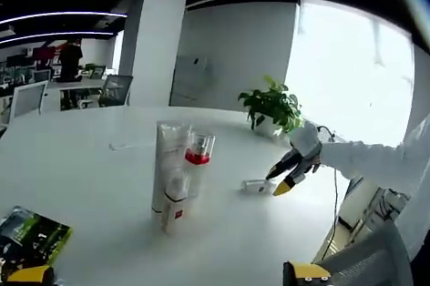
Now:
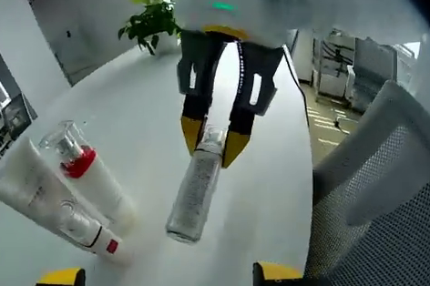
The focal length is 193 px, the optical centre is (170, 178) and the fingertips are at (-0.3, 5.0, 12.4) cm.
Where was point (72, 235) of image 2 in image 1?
[170, 186]
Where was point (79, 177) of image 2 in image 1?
[193, 163]
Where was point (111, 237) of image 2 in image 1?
[182, 208]
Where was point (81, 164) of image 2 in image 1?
[198, 159]
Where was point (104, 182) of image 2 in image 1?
[199, 178]
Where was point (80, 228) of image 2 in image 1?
[180, 186]
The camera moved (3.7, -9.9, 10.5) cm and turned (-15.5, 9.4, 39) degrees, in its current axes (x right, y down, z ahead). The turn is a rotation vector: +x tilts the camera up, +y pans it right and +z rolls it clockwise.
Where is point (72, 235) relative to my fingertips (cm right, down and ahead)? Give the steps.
Match in image 1: (170, 186)
Lens distortion: too large to triangulate
Depth ≈ 16.0 cm
Right of the camera ≈ -9.2 cm
Down from the camera ≈ 5.4 cm
From the fingertips = (right, down, depth) - fingertips = (-9.2, 5.4, 16.0) - (-0.3, 5.0, 12.4) = (-8.9, 0.4, 3.6) cm
If I closed now, would that point be between the fingertips? no
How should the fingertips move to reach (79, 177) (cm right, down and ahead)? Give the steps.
Match in image 1: (193, 163)
Lens distortion: small
With the camera's turn undone = (193, 163) rotated by (15.5, -9.4, -39) degrees = (130, 111)
Disparity in y = 111 - 177 = -66 px
Pixels from centre = 111 - 178 = -67 px
Depth = (focal length × move down - pixels from centre × move ahead) / disparity = (193 × (-9.9) - (-67) × 10.5) / (-66) = (-1910.7 - (-703.5)) / (-66) = -1207.2 / (-66) = 18.3 cm
Right of the camera ≈ -9.3 cm
Down from the camera ≈ -0.2 cm
From the fingertips = (right, down, depth) - fingertips = (-9.3, -0.2, 18.3) - (-0.3, 5.0, 12.4) = (-9.0, -5.2, 5.9) cm
If I closed now, would that point be between the fingertips? no
